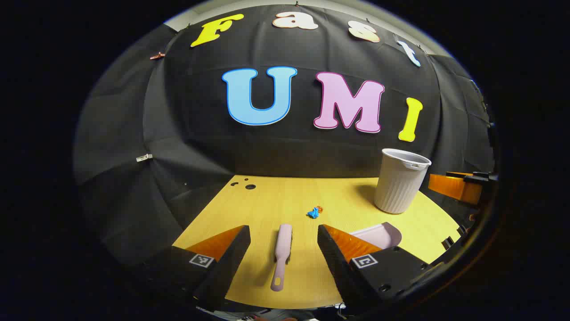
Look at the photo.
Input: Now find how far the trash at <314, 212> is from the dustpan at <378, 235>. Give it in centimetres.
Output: It comes to 26.1 cm.
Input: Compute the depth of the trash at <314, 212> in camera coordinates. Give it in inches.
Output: Estimated at 19.0 in.
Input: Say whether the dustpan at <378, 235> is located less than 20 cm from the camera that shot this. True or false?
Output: False
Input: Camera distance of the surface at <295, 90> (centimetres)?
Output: 57.8 cm.
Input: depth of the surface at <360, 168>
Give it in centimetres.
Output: 73.6 cm.
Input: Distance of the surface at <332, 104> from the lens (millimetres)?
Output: Close to 600 mm.
